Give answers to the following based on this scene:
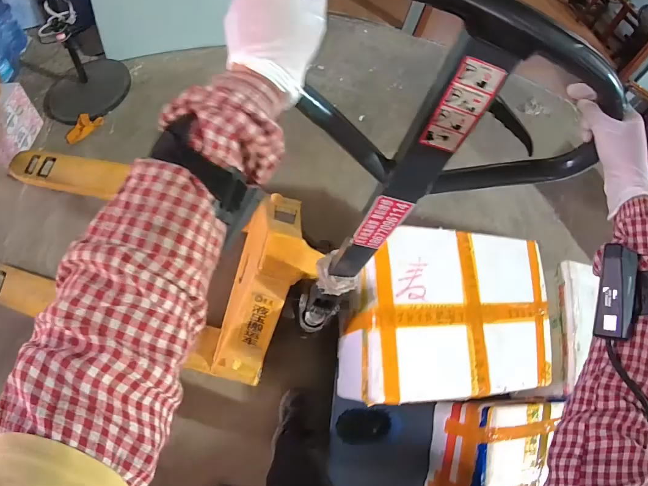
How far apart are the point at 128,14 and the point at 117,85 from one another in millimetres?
386

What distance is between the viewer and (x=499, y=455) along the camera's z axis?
82.2cm

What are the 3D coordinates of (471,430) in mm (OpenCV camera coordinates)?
(449, 524, 935)

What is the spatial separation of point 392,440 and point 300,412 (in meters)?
0.340

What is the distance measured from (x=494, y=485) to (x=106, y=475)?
103.3cm

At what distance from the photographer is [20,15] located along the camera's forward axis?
1.415 m

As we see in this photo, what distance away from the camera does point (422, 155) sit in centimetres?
39.5

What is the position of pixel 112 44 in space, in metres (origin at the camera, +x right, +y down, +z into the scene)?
(-1.010, -1.035, 1.484)

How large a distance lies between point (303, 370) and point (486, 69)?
1.102m

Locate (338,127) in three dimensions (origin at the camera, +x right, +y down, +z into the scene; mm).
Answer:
(17, -119, 378)

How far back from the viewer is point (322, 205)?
1361mm

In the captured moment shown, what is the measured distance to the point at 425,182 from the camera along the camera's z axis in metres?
0.437

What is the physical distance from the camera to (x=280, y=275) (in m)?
0.932

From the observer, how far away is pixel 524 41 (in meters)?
0.234

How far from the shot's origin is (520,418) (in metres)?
0.883

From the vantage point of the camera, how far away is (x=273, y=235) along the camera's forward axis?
3.093 feet
